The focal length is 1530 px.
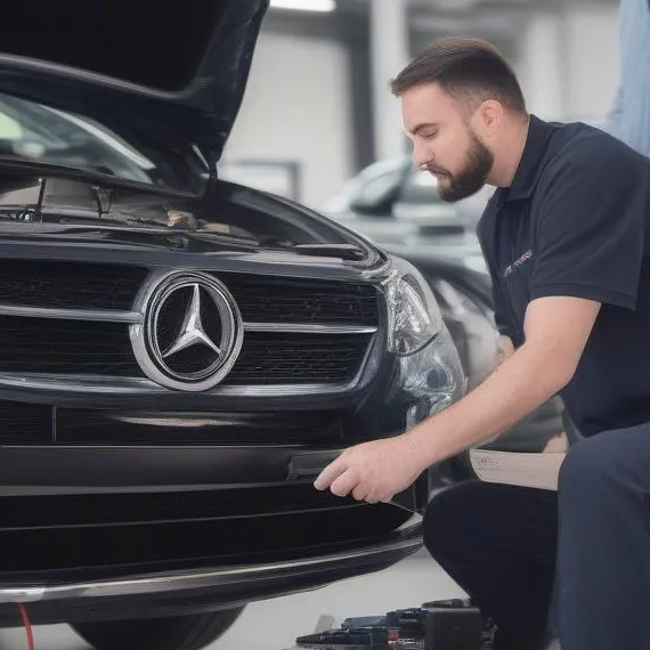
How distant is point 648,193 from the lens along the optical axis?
1998 millimetres

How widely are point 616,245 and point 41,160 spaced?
4.50 feet

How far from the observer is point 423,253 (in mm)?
4209

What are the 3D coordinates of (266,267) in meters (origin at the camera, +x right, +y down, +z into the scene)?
(-0.09, -0.09, 2.26)

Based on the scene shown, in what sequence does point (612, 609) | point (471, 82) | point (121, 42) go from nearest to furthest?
point (612, 609) → point (471, 82) → point (121, 42)

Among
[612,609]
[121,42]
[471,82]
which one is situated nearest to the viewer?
[612,609]

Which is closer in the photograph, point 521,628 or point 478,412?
point 478,412

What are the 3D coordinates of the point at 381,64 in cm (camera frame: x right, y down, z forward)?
(24, -111, 649)

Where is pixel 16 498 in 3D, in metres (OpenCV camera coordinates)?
(-0.41, 0.23, 2.01)

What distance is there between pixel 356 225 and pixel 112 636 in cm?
197

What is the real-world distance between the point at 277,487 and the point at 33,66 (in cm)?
108

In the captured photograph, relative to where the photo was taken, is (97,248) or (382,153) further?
(382,153)

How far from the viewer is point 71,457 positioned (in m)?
1.99

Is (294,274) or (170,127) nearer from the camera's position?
(294,274)

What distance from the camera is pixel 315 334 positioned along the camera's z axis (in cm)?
231

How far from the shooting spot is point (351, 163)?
613 cm

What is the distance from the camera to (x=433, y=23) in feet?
22.6

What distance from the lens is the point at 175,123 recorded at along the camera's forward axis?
3024 millimetres

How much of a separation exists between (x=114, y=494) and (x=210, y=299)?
309 millimetres

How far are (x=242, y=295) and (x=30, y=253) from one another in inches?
13.6

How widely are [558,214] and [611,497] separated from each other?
37cm

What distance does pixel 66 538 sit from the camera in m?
2.09

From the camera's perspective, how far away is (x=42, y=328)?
2.04 metres
